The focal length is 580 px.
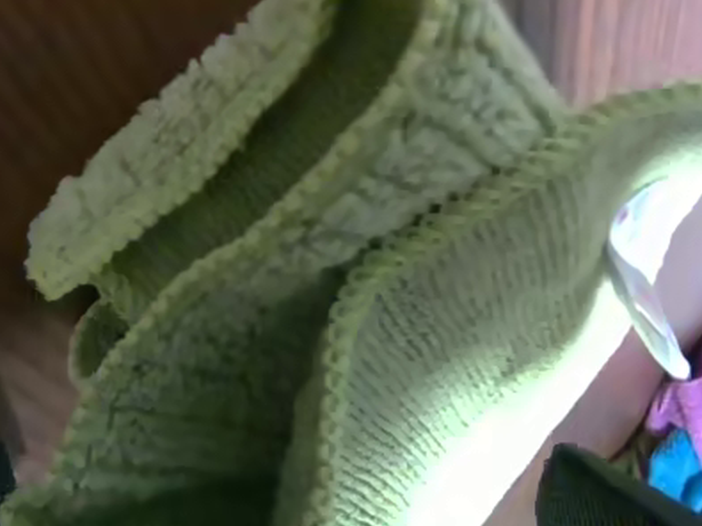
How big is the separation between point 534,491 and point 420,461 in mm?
338

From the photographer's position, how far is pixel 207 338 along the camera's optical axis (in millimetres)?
71

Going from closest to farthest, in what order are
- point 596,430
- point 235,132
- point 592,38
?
point 235,132 < point 592,38 < point 596,430

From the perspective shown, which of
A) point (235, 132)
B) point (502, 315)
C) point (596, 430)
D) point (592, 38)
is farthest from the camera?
point (596, 430)

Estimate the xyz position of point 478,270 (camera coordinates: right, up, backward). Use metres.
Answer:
(0.017, -0.001, -0.084)

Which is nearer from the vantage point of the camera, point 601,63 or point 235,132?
point 235,132

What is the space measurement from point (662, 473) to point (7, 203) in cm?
56.8

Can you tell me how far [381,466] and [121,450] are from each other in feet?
0.135

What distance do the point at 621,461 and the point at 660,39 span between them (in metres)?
0.439

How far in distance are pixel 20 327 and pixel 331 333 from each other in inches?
1.95

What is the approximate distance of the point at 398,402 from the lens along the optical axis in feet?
0.295

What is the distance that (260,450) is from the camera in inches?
3.42

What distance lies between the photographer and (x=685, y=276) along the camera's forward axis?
0.386 m

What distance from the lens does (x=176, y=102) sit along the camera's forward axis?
7.2cm

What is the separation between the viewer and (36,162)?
0.241 feet

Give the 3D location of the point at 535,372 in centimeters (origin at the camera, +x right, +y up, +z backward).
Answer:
(3.6, -2.1, -11.9)

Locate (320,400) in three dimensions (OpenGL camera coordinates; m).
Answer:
(-0.004, -0.018, -0.074)

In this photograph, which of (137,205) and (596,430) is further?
(596,430)

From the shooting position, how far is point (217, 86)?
2.76 inches

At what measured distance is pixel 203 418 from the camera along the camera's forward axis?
0.261 feet

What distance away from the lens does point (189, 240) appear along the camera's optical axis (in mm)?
77

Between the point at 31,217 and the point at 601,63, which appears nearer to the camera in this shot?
the point at 31,217

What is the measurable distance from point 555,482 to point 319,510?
0.043 metres
